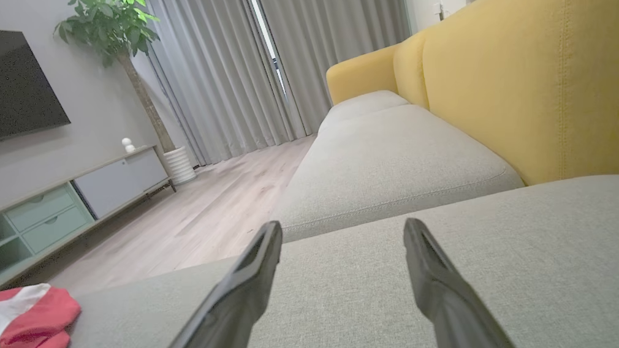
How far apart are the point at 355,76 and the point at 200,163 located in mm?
2413

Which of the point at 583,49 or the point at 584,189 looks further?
the point at 583,49

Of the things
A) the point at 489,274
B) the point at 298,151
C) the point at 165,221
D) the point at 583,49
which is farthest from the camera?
the point at 298,151

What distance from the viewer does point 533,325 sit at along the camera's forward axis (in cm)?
19.9

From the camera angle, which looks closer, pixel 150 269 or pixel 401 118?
pixel 401 118

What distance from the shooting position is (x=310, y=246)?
44.1 cm

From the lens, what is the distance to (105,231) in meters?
2.523

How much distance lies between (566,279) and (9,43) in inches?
128.19

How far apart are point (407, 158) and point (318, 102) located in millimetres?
3058

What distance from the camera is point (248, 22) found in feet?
11.534

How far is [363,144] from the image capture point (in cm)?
93.0

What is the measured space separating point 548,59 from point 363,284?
471 mm

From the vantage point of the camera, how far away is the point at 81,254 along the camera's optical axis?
6.995ft

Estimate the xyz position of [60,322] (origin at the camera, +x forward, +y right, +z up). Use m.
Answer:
(0.425, -0.349, -0.208)

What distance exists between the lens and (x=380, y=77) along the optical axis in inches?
103.07

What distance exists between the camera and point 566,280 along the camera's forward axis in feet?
0.742

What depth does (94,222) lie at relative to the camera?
2.194 metres

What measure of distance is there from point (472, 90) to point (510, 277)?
689mm

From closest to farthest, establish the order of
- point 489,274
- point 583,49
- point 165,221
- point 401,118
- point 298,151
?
point 489,274 < point 583,49 < point 401,118 < point 165,221 < point 298,151

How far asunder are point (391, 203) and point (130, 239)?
205.0 centimetres

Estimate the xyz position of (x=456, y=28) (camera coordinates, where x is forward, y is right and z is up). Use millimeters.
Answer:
(911, 445, 440)

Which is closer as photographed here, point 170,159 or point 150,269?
point 150,269

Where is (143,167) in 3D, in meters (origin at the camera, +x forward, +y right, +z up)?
(2.750, -1.426, 0.047)
